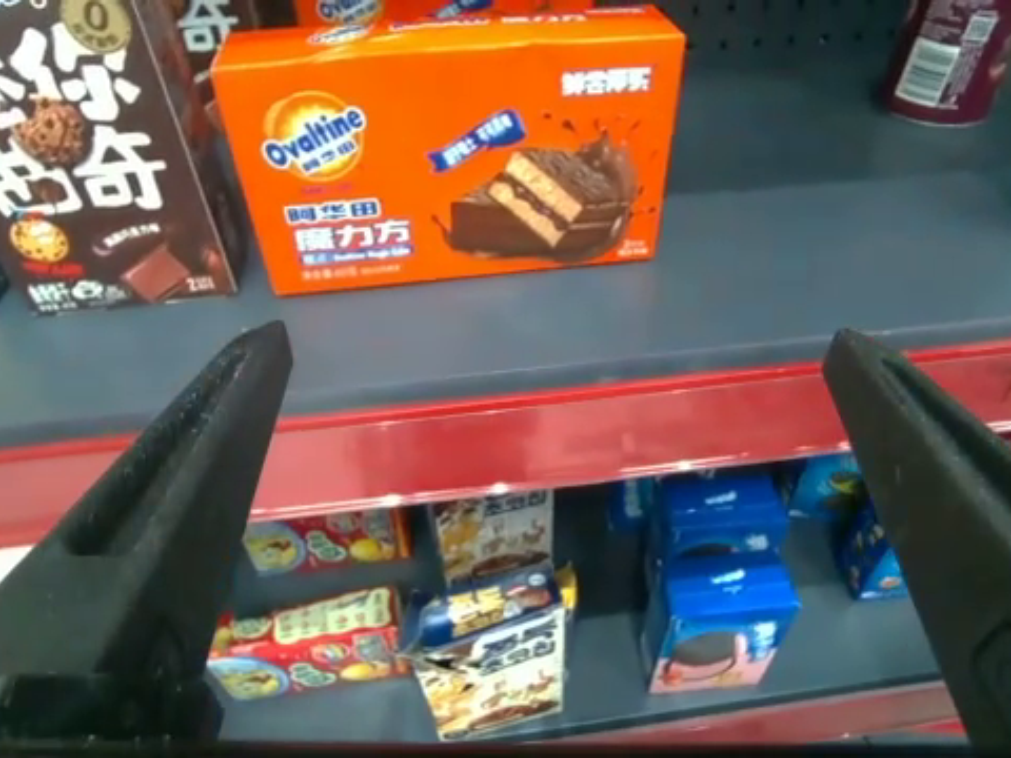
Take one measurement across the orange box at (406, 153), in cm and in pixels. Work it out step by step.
Real size ≈ 17.3 cm
Opposite edges: (236, 165), (671, 136)
Apparent size = √((671 - 236)² + (165 - 136)²) = 436 px
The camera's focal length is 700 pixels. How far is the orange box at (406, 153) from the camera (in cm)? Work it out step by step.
Depth = focal length · real size / apparent size = 700 · 17.3 / 436 = 27.8 cm
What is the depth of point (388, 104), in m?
0.26
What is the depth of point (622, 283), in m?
0.32
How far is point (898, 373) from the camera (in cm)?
10.5
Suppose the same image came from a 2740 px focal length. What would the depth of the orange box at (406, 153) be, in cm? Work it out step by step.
Depth = focal length · real size / apparent size = 2740 · 17.3 / 436 = 108.7 cm
